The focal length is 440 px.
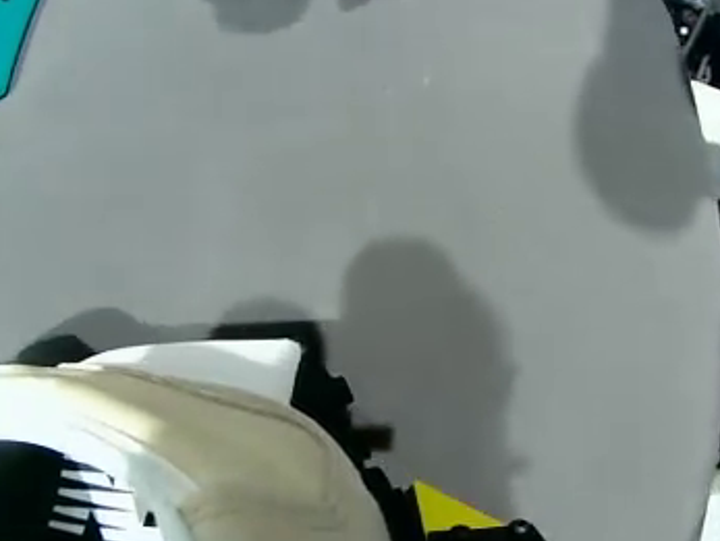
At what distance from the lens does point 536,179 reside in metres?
0.277

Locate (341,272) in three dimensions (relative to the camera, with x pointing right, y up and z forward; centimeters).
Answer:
(-1.1, -0.1, 26.7)

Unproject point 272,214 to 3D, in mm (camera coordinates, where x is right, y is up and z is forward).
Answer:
(-54, 35, 269)

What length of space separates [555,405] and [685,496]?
0.566 ft

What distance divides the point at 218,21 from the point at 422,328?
269 mm

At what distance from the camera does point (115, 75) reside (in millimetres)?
276

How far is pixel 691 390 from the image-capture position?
267 millimetres

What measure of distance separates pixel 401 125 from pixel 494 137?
0.063 meters

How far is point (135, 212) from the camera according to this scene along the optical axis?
26.7cm

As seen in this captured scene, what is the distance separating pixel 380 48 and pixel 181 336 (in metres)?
0.235

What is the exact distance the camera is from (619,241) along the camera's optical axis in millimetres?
276

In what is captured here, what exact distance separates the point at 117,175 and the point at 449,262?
23.3 centimetres

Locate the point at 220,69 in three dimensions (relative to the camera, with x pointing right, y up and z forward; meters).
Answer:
(-0.099, 0.144, 0.278)

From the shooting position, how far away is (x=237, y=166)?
10.69 inches

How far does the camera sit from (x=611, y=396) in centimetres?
26.4

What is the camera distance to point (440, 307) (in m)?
0.267

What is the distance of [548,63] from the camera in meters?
0.288

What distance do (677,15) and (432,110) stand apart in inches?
67.76
